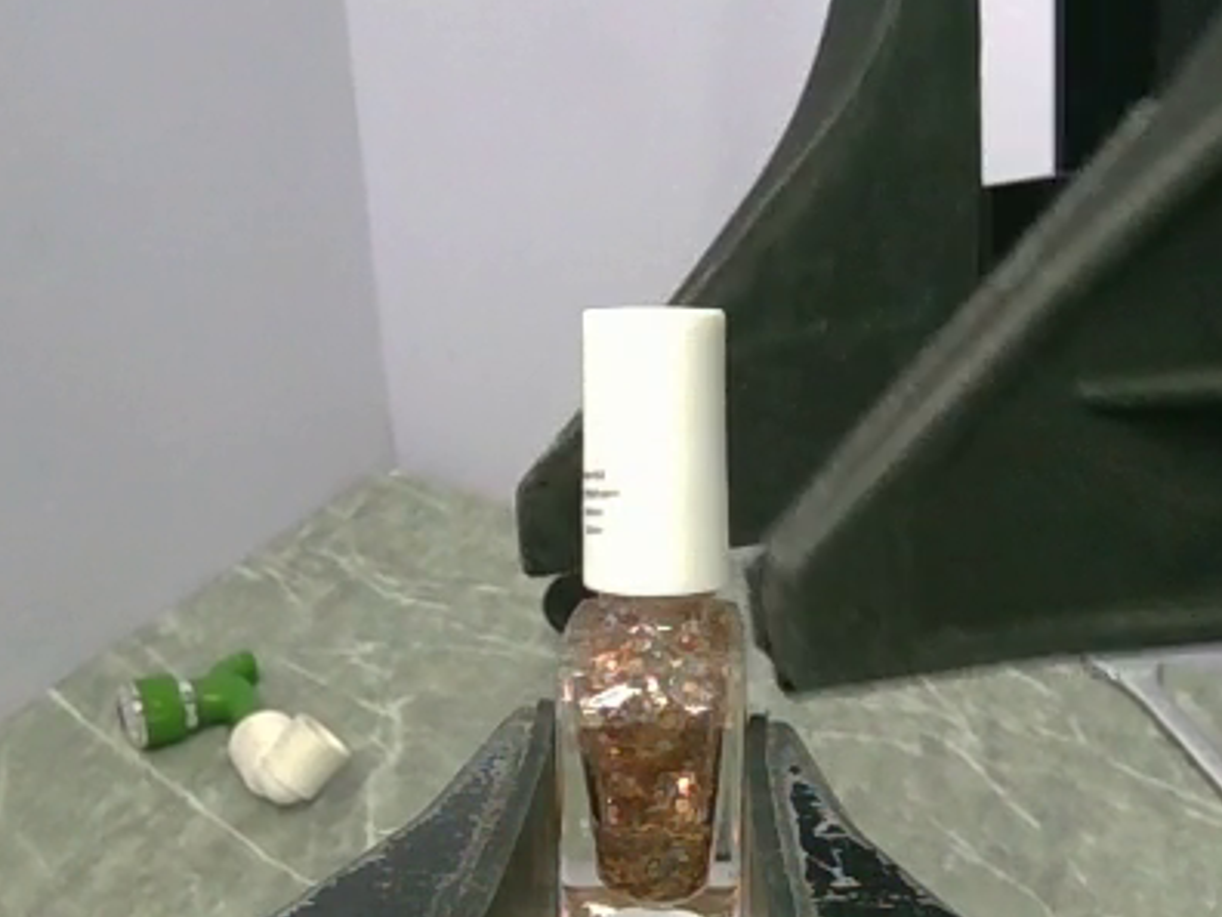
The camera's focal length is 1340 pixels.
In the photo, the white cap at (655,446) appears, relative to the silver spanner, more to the left.
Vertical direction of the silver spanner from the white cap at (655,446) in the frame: down
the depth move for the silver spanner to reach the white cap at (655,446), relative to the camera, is closer
